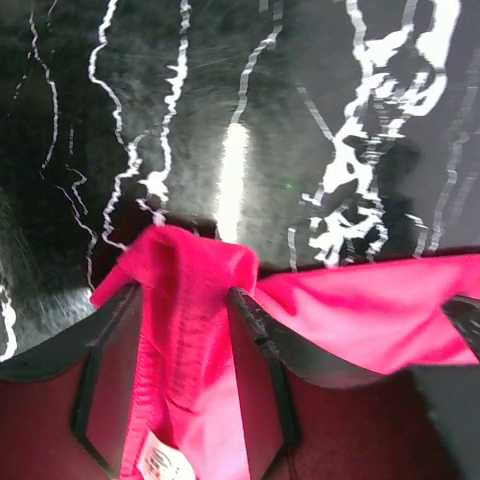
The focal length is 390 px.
Give the horizontal offset in the image from the fingertips to the white tag at (162, 462). A rough figure will do.
1cm to the left
The magenta cloth at (373, 314) — how far ahead of the fingertips along the approach axis? A rough figure will do.
about 3cm
For the magenta cloth at (373, 314), what's the left/right correction for the gripper? A rough figure will do.
11cm to the right
